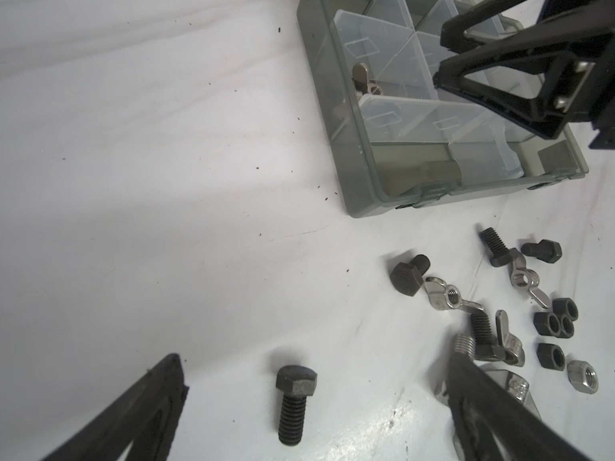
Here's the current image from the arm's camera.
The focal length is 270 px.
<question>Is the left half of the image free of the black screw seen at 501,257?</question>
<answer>yes</answer>
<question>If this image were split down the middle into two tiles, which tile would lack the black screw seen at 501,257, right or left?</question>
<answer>left</answer>
